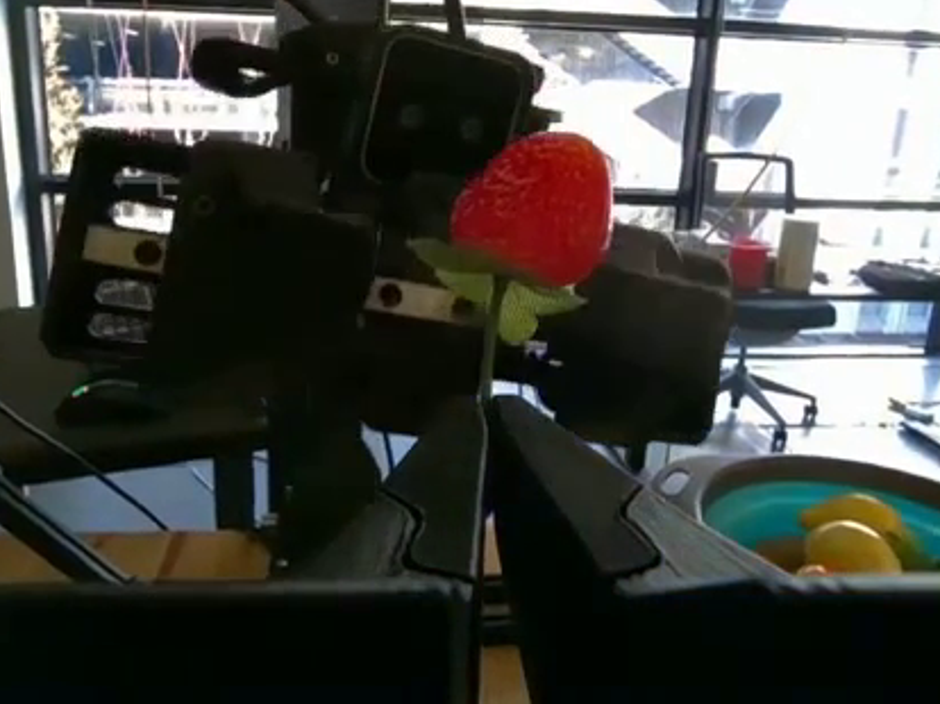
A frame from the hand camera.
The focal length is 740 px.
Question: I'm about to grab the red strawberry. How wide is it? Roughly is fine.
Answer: 20mm

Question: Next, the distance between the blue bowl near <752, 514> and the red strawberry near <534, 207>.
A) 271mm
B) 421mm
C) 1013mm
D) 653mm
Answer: B

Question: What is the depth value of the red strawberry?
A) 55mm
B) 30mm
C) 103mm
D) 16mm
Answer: C

